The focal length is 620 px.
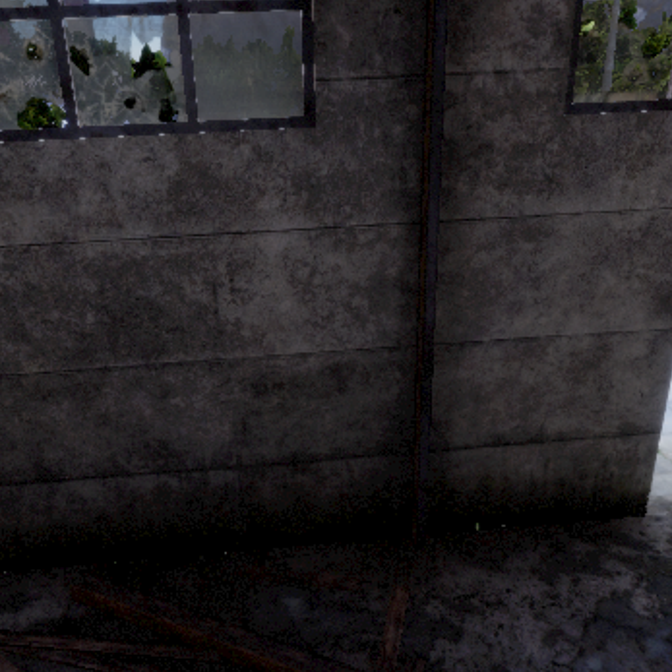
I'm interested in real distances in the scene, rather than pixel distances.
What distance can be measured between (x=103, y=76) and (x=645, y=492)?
2519 cm

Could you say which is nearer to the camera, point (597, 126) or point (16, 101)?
point (597, 126)

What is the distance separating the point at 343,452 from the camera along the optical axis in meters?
7.12

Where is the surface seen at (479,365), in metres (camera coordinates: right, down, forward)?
(1.56, 0.32, 6.98)

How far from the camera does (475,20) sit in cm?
572

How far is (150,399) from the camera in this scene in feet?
21.5

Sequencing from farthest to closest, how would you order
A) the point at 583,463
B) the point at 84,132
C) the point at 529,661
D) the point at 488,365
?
the point at 583,463 → the point at 488,365 → the point at 529,661 → the point at 84,132

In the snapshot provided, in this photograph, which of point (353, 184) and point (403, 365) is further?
point (403, 365)

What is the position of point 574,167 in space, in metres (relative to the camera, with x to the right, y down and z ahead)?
(2.34, -1.67, 6.35)

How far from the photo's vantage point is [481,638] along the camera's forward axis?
20.5ft

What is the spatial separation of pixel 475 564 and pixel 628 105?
201 inches

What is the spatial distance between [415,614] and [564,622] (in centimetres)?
148

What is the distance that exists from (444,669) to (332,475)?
226 centimetres

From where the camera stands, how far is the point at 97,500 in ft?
22.6

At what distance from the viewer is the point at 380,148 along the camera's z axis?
5992mm

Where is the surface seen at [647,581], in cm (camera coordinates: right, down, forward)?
(336, 267, 700)

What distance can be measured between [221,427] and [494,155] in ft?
13.1

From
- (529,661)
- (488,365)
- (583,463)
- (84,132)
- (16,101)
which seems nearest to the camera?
(84,132)

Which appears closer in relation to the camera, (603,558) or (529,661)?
(529,661)

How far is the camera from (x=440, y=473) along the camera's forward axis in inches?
292

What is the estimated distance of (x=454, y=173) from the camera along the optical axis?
243 inches

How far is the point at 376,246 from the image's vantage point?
6329 mm

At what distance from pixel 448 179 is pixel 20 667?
6.35m
